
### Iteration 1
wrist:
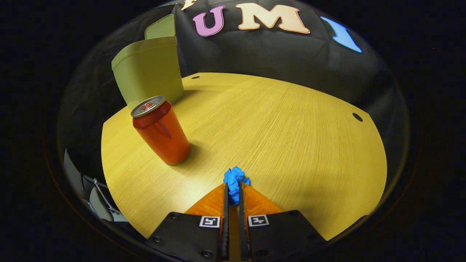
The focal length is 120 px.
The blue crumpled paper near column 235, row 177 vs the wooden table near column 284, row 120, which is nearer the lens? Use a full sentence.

Looking at the blue crumpled paper near column 235, row 177 and the wooden table near column 284, row 120, the camera sits closer to the blue crumpled paper.


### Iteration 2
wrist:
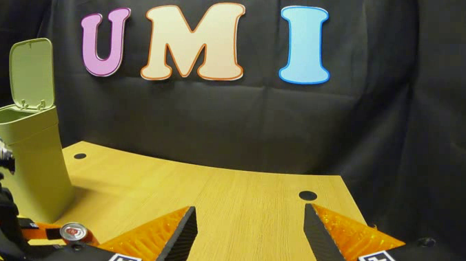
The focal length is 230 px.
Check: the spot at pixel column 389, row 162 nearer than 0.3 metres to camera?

no


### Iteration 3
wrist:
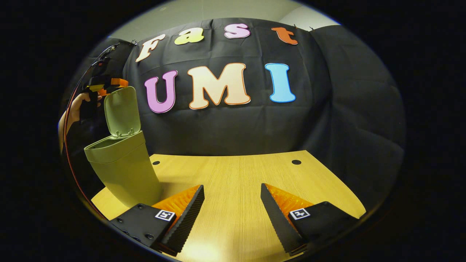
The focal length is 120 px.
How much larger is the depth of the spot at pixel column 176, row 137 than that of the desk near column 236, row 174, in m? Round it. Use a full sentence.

How much farther the spot at pixel column 176, row 137 is than the desk near column 236, row 174 from the camera: 0.17 metres.

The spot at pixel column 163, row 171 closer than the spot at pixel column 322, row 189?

no

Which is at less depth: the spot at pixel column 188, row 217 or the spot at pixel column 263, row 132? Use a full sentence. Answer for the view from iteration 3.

Comparing the spot at pixel column 188, row 217 with the spot at pixel column 263, row 132, the nearer to the camera is the spot at pixel column 188, row 217.

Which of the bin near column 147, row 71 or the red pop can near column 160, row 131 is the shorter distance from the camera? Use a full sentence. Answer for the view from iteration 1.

Between the red pop can near column 160, row 131 and the bin near column 147, row 71, the nearer to the camera turns out to be the red pop can.

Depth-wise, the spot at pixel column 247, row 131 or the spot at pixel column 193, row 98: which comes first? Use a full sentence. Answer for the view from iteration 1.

Out of the spot at pixel column 247, row 131 and the spot at pixel column 193, row 98, closest to the camera is the spot at pixel column 247, row 131.

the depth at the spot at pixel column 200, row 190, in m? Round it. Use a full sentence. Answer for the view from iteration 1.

The spot at pixel column 200, row 190 lies at roughly 0.15 metres from the camera.

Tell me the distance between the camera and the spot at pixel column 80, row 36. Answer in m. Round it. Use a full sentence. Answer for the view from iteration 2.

From the lens, the spot at pixel column 80, row 36 is about 0.70 metres away.

